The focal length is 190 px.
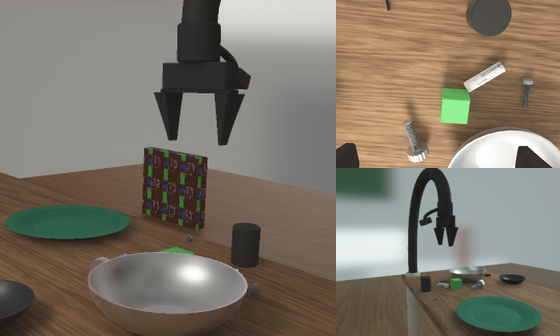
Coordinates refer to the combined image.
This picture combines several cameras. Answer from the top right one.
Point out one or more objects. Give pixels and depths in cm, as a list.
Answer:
- cylinder [489,16]: 21.3 cm
- cube [455,106]: 28.0 cm
- bolt [388,5]: 26.2 cm
- battery [484,76]: 28.8 cm
- bowl [502,149]: 35.4 cm

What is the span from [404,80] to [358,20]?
110 millimetres

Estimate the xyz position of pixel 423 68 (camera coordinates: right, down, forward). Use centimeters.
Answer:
(-3.9, -2.5, 30.1)

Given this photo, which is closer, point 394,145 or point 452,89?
point 452,89

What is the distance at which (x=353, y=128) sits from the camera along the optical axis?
1.119 ft

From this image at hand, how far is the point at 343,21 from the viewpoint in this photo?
10.83 inches

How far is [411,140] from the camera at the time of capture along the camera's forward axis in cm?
32.0

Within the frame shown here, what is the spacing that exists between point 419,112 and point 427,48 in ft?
0.37

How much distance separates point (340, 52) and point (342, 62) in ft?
0.05

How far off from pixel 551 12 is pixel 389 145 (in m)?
0.35

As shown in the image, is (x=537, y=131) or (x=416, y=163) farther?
(x=416, y=163)

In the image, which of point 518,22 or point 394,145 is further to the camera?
point 394,145

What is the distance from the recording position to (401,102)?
323 mm

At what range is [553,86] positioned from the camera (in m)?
0.31

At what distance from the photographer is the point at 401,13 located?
272 millimetres

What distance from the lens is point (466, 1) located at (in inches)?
10.49

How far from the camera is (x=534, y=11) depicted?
0.27 m

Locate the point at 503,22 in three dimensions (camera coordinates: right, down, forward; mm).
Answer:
(63, -70, 216)
